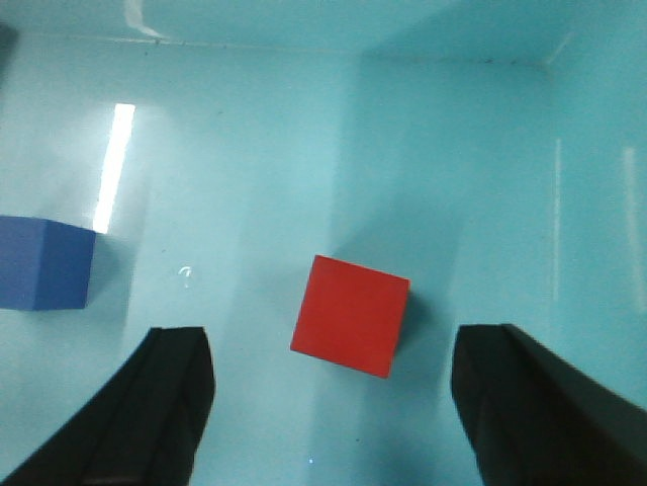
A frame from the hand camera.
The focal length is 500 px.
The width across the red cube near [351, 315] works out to 3.5 cm.
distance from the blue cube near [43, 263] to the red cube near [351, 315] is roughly 11.8 cm
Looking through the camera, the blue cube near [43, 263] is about 19.2 cm away.
